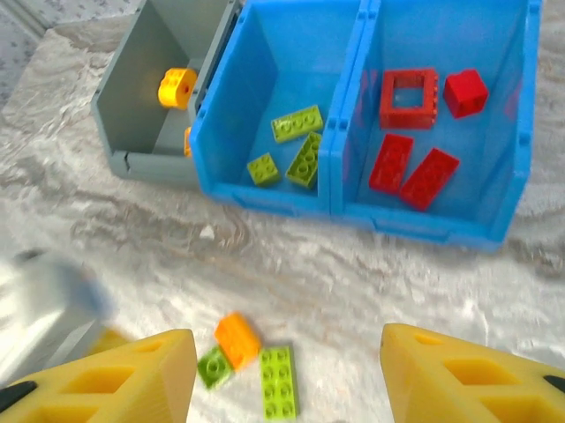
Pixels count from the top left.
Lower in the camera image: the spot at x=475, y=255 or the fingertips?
In the camera image, the fingertips appear lower than the spot at x=475, y=255.

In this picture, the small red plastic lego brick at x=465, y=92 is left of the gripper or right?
I'd say right.

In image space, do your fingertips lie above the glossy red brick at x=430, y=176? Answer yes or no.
No.

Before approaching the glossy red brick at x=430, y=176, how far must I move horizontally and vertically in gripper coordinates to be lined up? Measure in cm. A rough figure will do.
Move 15 cm to the right and 5 cm down.

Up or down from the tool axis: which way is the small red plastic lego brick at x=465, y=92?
Move the gripper up.

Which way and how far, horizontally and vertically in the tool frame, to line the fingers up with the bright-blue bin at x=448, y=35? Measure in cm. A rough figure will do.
The sideways and vertical offset from the gripper's axis to the bright-blue bin at x=448, y=35 is 18 cm to the right and 9 cm up.

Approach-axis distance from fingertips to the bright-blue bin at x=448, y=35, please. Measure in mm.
347 mm more.

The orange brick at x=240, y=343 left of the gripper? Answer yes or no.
yes

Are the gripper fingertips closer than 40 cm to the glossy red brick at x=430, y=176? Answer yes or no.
yes

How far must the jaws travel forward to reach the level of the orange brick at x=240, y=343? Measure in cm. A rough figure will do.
18 cm in the pointing direction.

